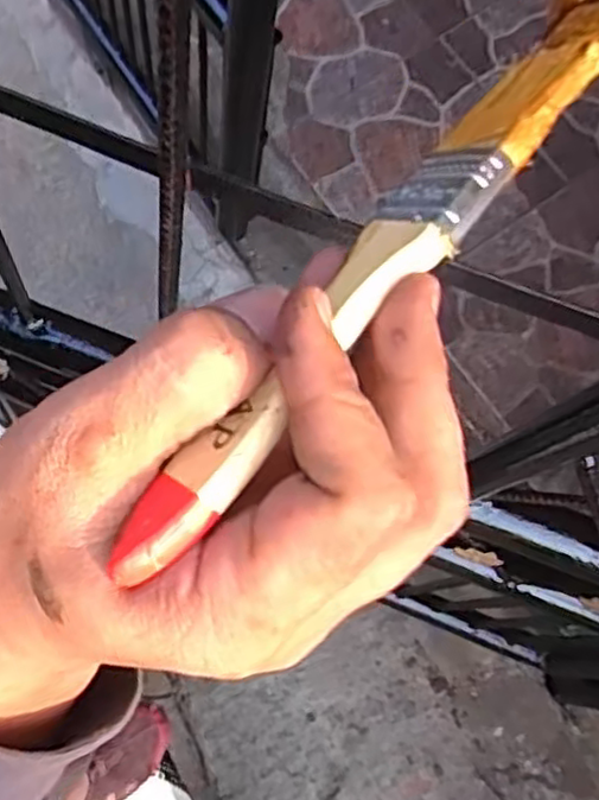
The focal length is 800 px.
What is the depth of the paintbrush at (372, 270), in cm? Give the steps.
Opposite edges: (582, 46), (112, 578)
Real size across the view ~ 15.2 cm
Apparent size = sqrt((582 - 112)**2 + (578 - 46)**2) = 710 px
Distance from the camera = focal length * real size / apparent size = 800 * 15.2 / 710 = 17.1 cm
